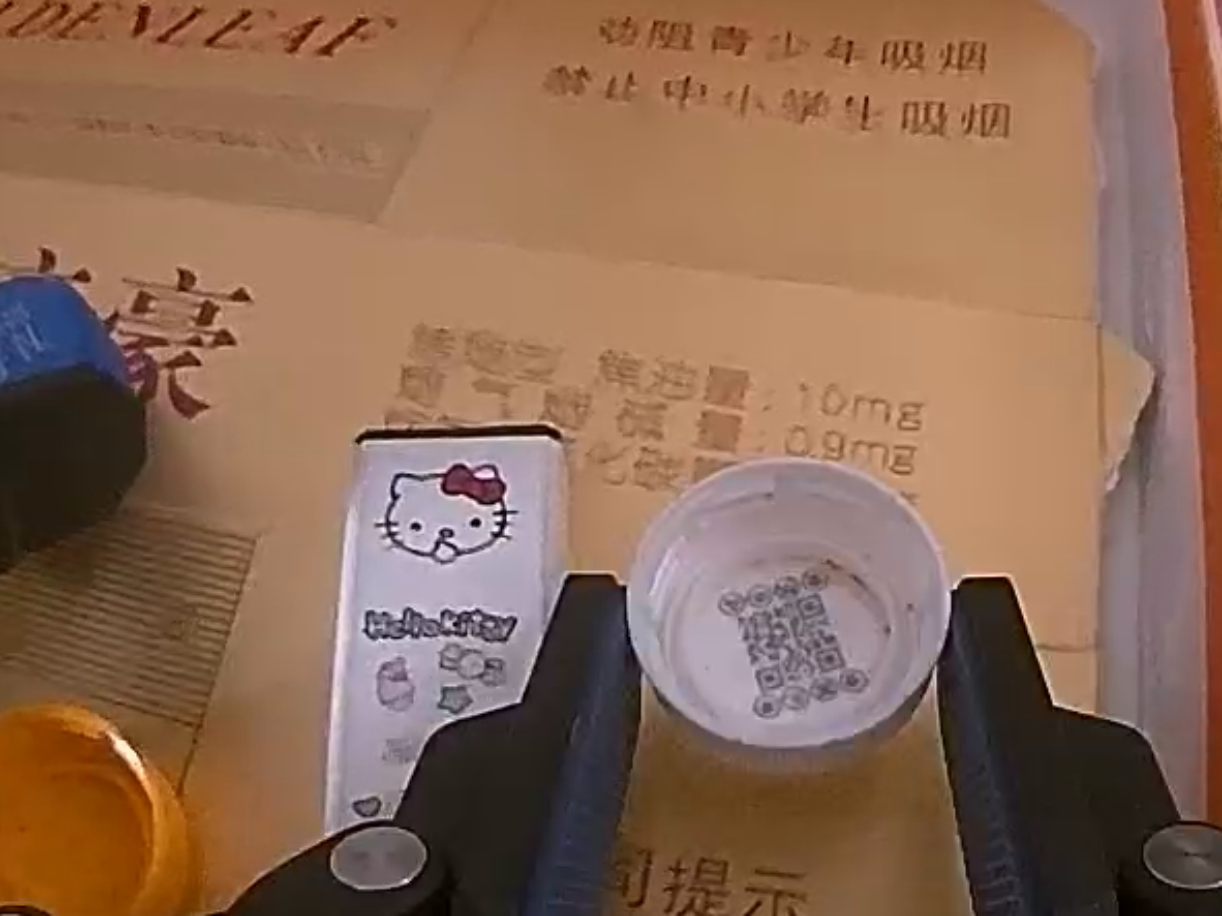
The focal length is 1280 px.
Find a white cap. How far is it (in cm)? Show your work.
Position in the image: (792, 588)
Edge pixels: (717, 747), (855, 471)
Span in the image = √((855 − 717)² + (747 − 471)²) = 309 px
True span ≈ 3.0 cm
Depth = focal length × true span ÷ span in the image = 1280 × 3.0 ÷ 309 = 12.4 cm
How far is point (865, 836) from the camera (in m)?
0.13
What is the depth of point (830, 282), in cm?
17.2
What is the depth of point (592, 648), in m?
0.11
